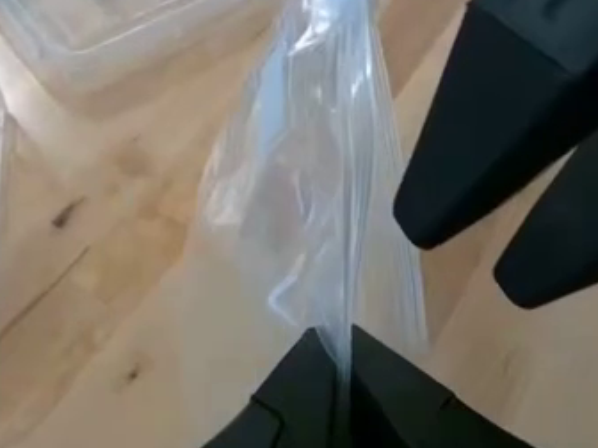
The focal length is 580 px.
dist the surface at 388,68 to the surface at 276,376 ... 0.330 m.
Euclidean distance the surface at 89,0 to the surface at 153,408 ... 0.296 m.
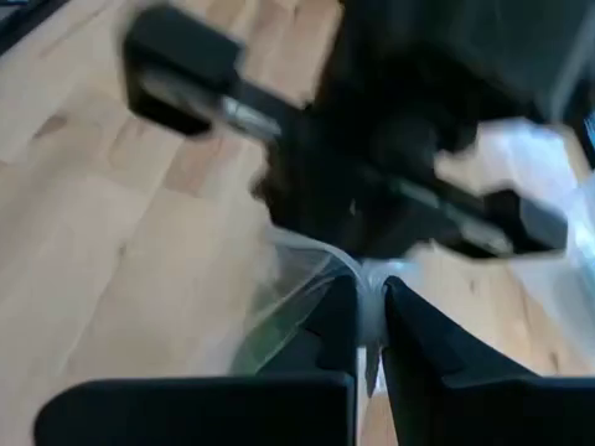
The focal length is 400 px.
dist the surface at 171,48 to the surface at 568,40 ... 0.105 m.
Euclidean distance the surface at 489,353 to the surface at 264,104 ... 0.106 m.
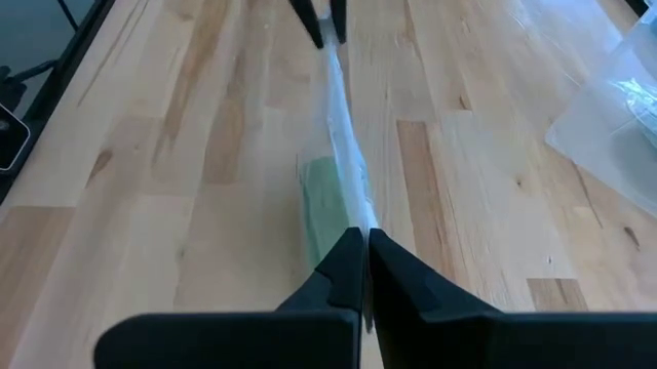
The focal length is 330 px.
dist the surface at 445,191 to the surface at 112,87 ... 0.326 m.
Euclidean distance the surface at 454,224 to the surface at 219,211 ... 0.192 m.
